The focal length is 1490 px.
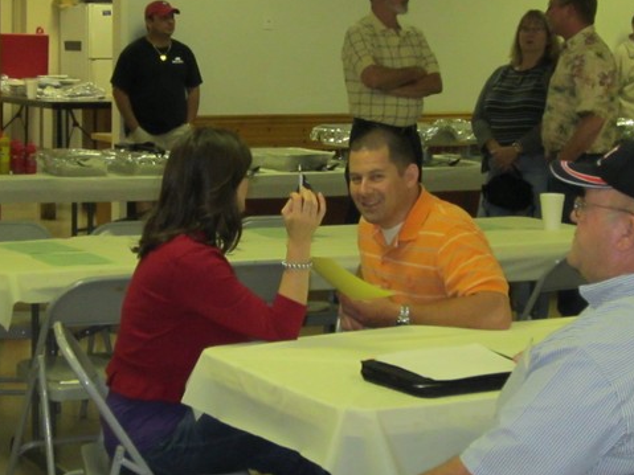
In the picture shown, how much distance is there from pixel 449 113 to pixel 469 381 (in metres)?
8.29

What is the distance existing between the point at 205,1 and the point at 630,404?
8138mm

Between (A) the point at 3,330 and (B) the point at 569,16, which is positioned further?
(B) the point at 569,16

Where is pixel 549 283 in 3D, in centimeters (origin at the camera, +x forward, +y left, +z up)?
(555, -86, -17)

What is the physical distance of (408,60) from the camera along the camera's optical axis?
7397mm

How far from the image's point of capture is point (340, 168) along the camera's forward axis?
802 cm

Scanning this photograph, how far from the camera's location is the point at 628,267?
8.87 feet

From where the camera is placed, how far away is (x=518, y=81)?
7.37 m

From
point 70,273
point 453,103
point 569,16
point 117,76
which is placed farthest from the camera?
point 453,103

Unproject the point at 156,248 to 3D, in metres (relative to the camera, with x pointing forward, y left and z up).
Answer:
(3.66, 0.39, -0.03)

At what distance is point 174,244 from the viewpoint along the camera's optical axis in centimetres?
362

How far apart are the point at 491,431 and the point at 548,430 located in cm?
11

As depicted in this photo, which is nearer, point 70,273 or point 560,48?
point 70,273

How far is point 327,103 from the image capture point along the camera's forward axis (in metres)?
10.9

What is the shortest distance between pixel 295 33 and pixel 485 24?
1.58 meters

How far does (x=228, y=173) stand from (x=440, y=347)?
0.68m

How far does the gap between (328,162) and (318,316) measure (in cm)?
252

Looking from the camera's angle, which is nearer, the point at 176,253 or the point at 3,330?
the point at 176,253

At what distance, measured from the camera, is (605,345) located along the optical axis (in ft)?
8.40

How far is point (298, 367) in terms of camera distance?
3.36 m

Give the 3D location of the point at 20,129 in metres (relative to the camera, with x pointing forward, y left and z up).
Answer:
(14.01, 2.80, 1.02)

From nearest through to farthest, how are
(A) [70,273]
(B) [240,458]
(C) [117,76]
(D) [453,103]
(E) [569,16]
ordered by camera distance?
(B) [240,458] → (A) [70,273] → (E) [569,16] → (C) [117,76] → (D) [453,103]

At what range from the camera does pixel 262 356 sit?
3470mm
